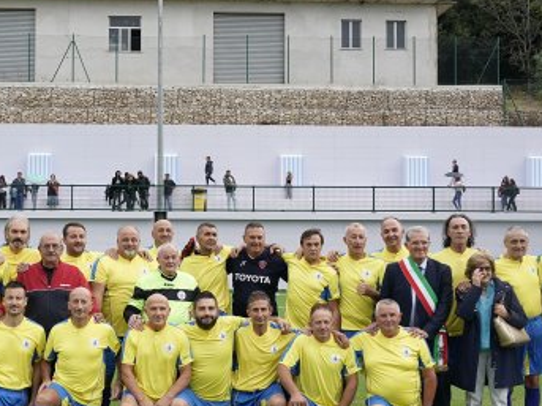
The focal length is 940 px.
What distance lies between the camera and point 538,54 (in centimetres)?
4463

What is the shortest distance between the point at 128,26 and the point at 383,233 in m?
30.1

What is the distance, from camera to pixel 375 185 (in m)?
32.3

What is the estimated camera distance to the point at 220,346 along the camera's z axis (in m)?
7.21

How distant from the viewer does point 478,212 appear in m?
29.1

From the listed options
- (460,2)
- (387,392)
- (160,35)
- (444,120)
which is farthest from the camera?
(460,2)

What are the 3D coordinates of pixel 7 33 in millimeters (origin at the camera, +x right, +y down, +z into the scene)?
(-10133, -6526, 35763)

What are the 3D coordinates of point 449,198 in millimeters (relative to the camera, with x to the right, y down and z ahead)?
(5492, -130, 30112)

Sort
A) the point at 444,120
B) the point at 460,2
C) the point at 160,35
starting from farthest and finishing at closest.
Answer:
the point at 460,2, the point at 444,120, the point at 160,35

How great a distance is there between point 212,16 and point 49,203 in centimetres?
1271

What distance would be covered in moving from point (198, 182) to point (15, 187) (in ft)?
22.1

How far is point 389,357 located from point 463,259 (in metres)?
1.15

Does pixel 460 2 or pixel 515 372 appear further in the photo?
pixel 460 2

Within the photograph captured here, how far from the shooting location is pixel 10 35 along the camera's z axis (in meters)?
35.7

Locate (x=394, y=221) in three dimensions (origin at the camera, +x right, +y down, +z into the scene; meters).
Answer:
(0.99, 0.16, 7.77)

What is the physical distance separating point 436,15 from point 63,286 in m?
33.5

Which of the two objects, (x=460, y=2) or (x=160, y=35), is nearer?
(x=160, y=35)

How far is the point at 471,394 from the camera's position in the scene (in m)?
7.37

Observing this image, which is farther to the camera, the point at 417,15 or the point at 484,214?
the point at 417,15

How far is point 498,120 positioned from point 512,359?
96.0ft

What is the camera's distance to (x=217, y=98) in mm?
34037

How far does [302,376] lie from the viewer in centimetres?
719

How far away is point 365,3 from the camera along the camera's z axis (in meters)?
38.0
